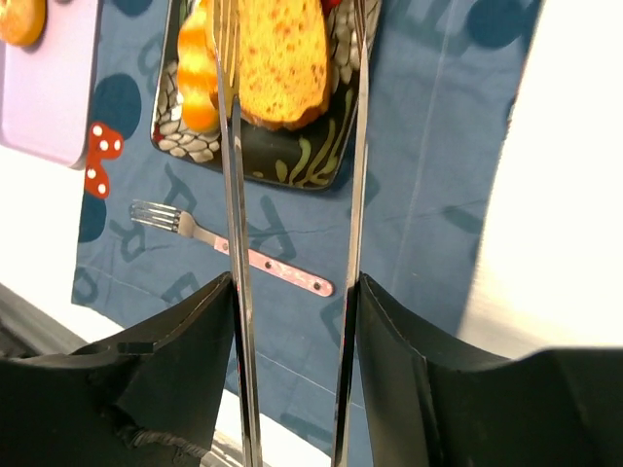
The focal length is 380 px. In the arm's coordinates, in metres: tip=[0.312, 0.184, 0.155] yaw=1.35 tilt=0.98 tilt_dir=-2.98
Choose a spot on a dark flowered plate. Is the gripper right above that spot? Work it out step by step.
Dark flowered plate: at (302, 160)
Where the gripper would land: (393, 263)
Error right in the image ~ -0.066 m
Error up in the image ~ 0.073 m
Image right, in the arm's axes = (cos(yaw), sin(yaw)) = (cos(1.35), sin(1.35)) = (0.219, 0.976)
Image up, in the arm's axes = (-sin(yaw), cos(yaw)) = (-0.976, 0.219)
Move = error right * image right + error up * image up = -0.066 * (0.219, 0.976) + 0.073 * (-0.976, 0.219) = (-0.086, -0.048) m
New position = tip + move = (0.312, 0.184) + (-0.086, -0.048) = (0.226, 0.136) m
Length of the move = sqrt((-0.086)**2 + (-0.048)**2) = 0.098 m
Lined up (within 0.02 m)? 0.098 >= 0.02, so no
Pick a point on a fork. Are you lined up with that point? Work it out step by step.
Fork: at (167, 218)
Where the gripper would land: (393, 263)
Error right in the image ~ -0.226 m
Error up in the image ~ 0.033 m
Image right, in the arm's axes = (cos(yaw), sin(yaw)) = (cos(1.35), sin(1.35)) = (0.219, 0.976)
Image up, in the arm's axes = (-sin(yaw), cos(yaw)) = (-0.976, 0.219)
Move = error right * image right + error up * image up = -0.226 * (0.219, 0.976) + 0.033 * (-0.976, 0.219) = (-0.082, -0.213) m
New position = tip + move = (0.312, 0.184) + (-0.082, -0.213) = (0.230, -0.029) m
Length of the move = sqrt((-0.082)**2 + (-0.213)**2) = 0.228 m
Lined up (within 0.02 m)? 0.228 >= 0.02, so no
